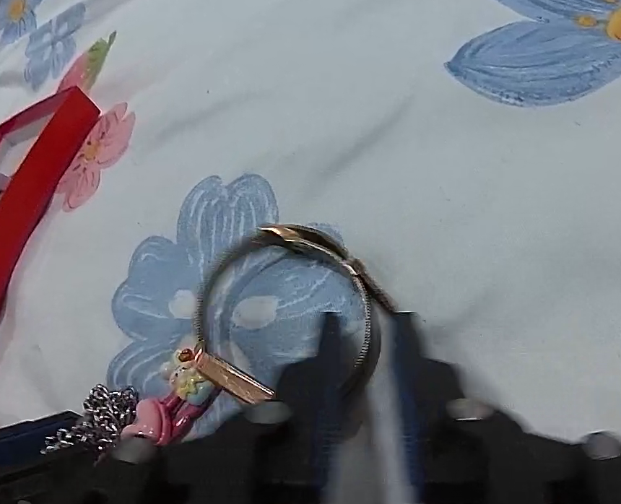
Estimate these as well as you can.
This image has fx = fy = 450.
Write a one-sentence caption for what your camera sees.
A black gripper hovers over a round, gold-toned watch-like band lying on white fabric, with a silver chain and colourful charms nearby.
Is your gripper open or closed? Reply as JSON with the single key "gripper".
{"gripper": "open"}
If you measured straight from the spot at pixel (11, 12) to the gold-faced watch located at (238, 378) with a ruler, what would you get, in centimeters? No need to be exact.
62cm.
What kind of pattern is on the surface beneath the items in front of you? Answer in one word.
Floral
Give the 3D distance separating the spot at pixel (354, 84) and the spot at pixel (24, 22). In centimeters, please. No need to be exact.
53cm.
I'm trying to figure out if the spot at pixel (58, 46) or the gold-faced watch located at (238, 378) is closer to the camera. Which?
The gold-faced watch located at (238, 378).
